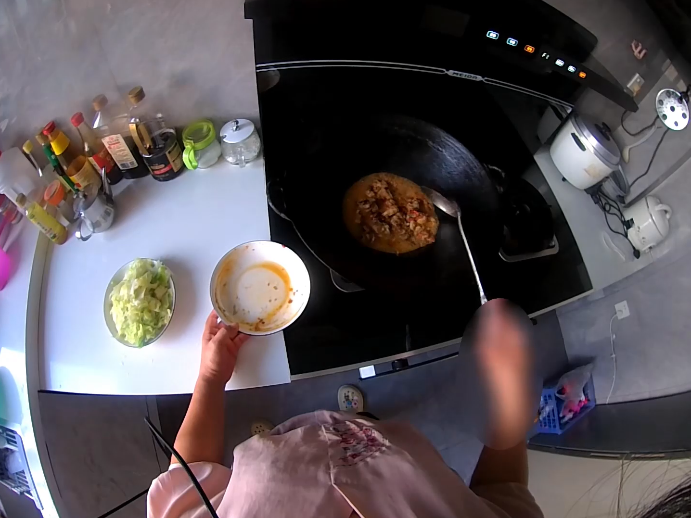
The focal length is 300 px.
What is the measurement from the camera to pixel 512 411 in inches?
12.12

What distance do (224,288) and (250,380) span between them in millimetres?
176

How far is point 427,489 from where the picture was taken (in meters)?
0.207

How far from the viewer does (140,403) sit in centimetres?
88.4

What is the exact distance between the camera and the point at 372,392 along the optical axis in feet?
4.047

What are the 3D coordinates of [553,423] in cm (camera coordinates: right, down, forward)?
(109.7, 86.2, 109.1)

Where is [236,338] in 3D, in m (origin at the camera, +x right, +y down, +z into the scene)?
(-0.198, 0.143, 0.501)

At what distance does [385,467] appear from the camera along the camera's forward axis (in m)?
0.241

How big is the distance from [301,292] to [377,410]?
95.9 centimetres

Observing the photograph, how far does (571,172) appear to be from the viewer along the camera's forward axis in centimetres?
79.3

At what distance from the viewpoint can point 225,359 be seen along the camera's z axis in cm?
45.3

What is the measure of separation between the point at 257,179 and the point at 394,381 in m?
1.052

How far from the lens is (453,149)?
57.5 cm

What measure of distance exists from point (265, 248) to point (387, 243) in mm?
237

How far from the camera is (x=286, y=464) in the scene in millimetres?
243

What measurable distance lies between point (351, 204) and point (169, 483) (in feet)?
1.866

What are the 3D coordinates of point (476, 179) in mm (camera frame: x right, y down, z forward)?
(270, -165, 552)

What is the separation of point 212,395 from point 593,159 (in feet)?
3.941
